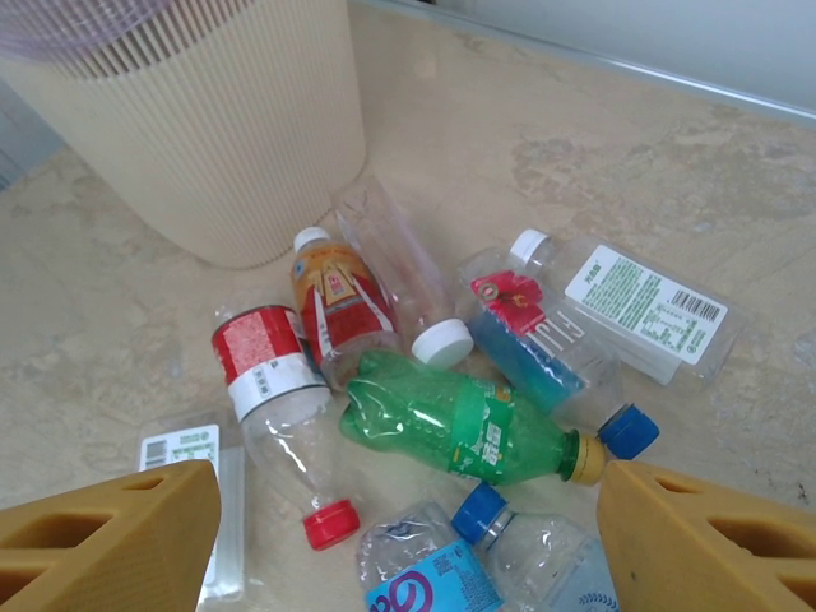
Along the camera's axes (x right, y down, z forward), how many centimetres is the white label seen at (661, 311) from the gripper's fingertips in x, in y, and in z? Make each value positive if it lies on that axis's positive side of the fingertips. 16.9, -2.8, 23.7
